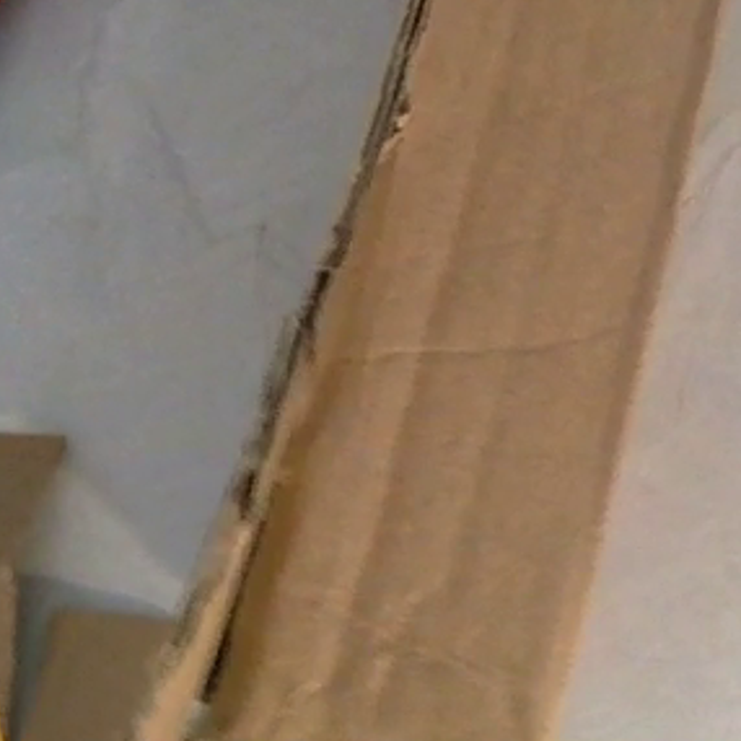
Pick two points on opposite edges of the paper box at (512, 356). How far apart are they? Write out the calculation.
Real size: about 5.1 cm
Opposite edges: (314, 282), (627, 399)
Size in the image = sqrt((627 - 314)^2 + (399 - 282)^2) = 334 px
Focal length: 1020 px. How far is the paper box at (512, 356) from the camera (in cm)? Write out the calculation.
Depth = focal length * real size / size in the image = 1020 * 5.1 / 334 = 15.6 cm
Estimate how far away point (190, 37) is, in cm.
37.7
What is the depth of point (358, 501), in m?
0.149
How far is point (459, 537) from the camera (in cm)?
15.0
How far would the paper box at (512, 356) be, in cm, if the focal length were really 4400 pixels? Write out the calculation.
Depth = focal length * real size / size in the image = 4400 * 5.1 / 334 = 67.2 cm
